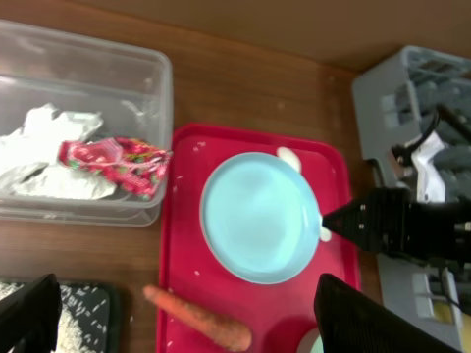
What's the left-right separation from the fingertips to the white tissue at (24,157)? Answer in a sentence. Taken left-right from the claw, the white tissue at (24,157) is located 18.8 cm to the left.
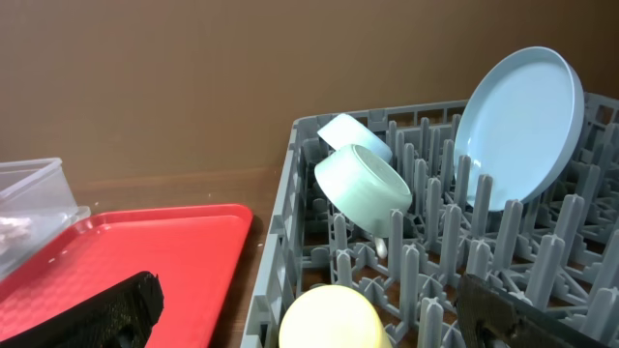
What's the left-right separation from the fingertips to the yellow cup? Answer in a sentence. Taken left-right from the claw, the yellow cup is located 1.3 cm to the right.
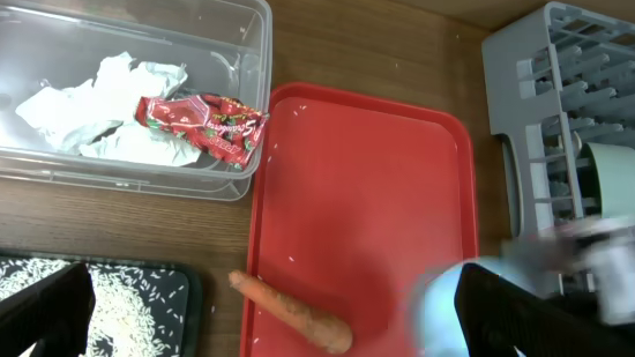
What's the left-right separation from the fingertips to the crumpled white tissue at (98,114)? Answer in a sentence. Taken left-right from the claw, the crumpled white tissue at (98,114) is located 17.5 cm to the left.
